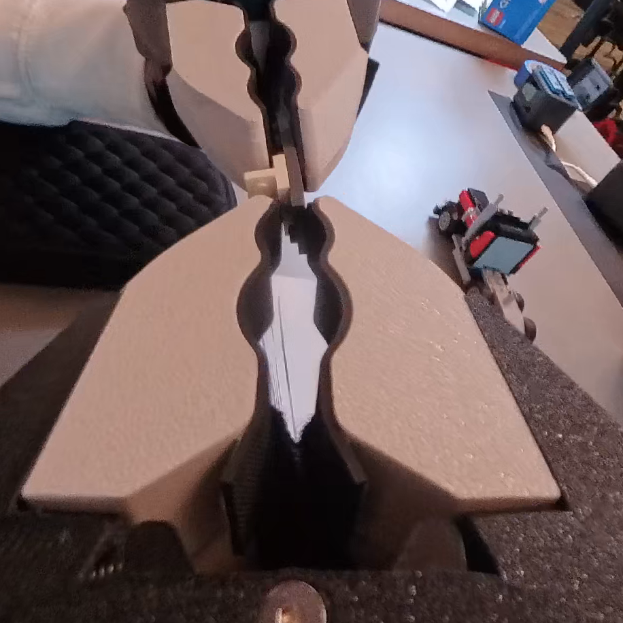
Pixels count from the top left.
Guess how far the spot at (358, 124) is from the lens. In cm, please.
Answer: That's 50.9 centimeters.
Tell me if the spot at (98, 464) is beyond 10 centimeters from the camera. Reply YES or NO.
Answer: NO
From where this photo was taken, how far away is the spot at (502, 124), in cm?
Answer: 64.4 centimeters from the camera.
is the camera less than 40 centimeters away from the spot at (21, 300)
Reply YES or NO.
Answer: YES
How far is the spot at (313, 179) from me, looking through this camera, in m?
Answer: Looks like 0.146 meters.
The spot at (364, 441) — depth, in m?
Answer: That's 0.074 meters.
